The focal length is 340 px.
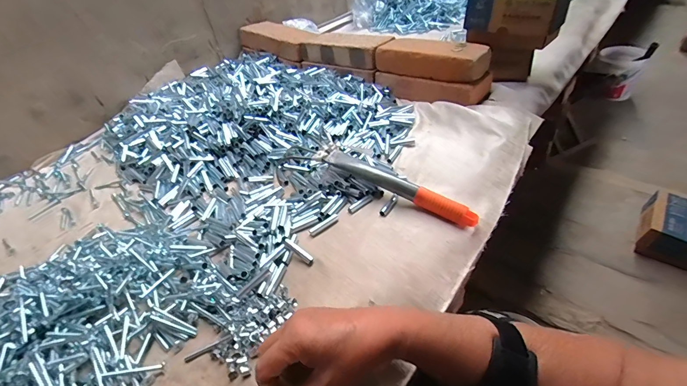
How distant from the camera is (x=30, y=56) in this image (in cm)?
69.3

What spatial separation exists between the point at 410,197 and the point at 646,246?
2.982ft

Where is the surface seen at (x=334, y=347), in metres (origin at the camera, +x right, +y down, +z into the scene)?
(-0.007, 0.121, 0.266)

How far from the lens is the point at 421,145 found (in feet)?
2.026

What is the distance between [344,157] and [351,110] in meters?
0.206

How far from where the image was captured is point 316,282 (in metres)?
0.408

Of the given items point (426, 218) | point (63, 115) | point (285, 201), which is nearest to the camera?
point (426, 218)

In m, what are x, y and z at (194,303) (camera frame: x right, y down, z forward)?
(-0.172, 0.127, 0.393)

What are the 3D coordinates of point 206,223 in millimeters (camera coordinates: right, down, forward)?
(-203, 45, 504)

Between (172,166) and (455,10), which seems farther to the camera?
(455,10)

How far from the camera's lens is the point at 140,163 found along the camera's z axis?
2.165 feet

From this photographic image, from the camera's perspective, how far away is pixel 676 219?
94.8 cm

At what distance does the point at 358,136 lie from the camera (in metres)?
0.636

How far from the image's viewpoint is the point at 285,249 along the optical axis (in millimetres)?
443

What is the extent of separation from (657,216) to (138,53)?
144.1 cm

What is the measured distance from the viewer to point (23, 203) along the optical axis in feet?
2.110

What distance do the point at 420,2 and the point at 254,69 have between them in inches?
28.46

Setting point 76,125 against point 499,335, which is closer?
point 499,335

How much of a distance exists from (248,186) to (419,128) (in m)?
0.343

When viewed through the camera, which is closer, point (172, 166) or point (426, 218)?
point (426, 218)

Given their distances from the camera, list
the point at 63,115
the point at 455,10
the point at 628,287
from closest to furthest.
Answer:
the point at 63,115 < the point at 628,287 < the point at 455,10

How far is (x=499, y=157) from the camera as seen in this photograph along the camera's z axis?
56.2 centimetres

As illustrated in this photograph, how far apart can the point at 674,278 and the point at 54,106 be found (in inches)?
62.91
